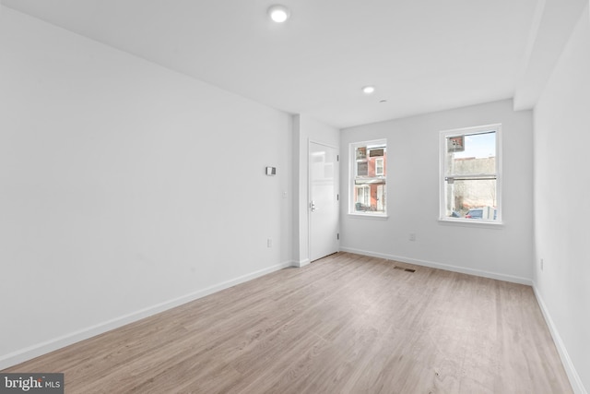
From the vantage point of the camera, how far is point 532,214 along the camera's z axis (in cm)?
351

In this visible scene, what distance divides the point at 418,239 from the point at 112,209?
430 cm

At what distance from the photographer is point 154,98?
2.70 metres

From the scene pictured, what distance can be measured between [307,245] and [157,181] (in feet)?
8.63

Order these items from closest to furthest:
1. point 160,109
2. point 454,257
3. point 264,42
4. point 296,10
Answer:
point 296,10 < point 264,42 < point 160,109 < point 454,257

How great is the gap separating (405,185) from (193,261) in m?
3.57

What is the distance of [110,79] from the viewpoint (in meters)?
2.38

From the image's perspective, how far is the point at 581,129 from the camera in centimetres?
166

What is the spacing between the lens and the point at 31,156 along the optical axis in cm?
198

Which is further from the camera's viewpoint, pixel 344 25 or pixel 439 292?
pixel 439 292

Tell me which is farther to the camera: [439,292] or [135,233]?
[439,292]

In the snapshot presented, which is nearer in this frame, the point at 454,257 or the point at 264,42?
the point at 264,42

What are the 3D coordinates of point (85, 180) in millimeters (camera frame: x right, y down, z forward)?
(-1775, -140, 2242)

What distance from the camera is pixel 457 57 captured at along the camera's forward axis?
2.55 meters

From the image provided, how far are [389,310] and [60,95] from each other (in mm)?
3574

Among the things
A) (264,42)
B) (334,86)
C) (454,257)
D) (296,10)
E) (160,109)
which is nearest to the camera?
(296,10)

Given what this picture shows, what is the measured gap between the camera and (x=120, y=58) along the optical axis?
2.45 meters

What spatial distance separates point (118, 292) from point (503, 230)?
4753 millimetres

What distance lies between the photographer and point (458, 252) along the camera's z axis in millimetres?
4070

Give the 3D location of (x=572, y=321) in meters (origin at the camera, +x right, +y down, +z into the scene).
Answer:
(1.87, 0.84, 1.78)

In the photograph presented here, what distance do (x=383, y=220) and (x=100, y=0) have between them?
4.59 metres

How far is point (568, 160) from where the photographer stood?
1.92 metres

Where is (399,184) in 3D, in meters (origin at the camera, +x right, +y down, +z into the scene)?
(1.84, -0.23, 4.65)
